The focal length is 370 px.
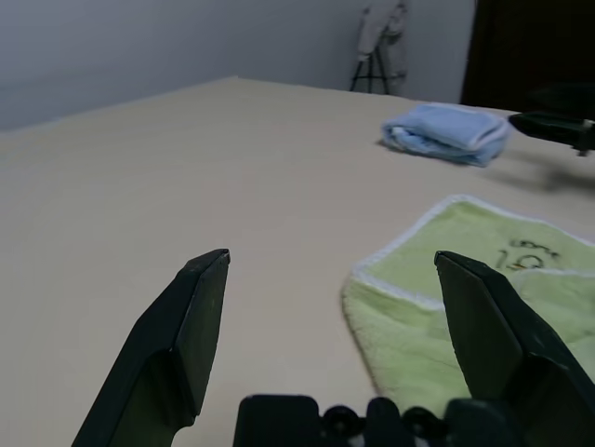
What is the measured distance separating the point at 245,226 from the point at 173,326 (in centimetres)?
32.0

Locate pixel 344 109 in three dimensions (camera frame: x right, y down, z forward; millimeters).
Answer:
(98, -246, 775)

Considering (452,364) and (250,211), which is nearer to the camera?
(452,364)

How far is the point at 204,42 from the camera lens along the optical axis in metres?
1.28

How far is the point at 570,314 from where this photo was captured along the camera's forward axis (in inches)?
10.39

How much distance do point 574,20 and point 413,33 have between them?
0.88 metres

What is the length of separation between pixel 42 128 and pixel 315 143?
0.64m

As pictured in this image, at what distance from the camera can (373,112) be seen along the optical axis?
0.75m

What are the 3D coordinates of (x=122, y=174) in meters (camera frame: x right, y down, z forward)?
(-0.260, -0.076, 0.543)

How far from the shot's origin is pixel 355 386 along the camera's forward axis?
0.23 metres

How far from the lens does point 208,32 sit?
128.8 centimetres

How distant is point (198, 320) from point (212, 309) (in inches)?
0.51

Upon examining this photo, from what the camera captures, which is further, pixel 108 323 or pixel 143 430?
pixel 108 323

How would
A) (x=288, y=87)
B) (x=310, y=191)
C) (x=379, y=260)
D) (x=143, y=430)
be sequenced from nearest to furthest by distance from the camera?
1. (x=143, y=430)
2. (x=379, y=260)
3. (x=310, y=191)
4. (x=288, y=87)

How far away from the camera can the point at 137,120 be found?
31.63 inches

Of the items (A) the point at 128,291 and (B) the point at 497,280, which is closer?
(B) the point at 497,280

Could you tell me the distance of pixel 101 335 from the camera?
10.76 inches

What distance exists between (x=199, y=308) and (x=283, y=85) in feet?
3.39

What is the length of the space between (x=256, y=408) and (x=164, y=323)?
1.12 inches

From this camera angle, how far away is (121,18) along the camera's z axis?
3.371 feet

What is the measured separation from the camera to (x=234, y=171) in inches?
20.68

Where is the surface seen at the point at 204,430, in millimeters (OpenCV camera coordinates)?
(-53, 116, 208)

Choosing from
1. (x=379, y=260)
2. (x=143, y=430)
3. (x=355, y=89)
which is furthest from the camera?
(x=355, y=89)
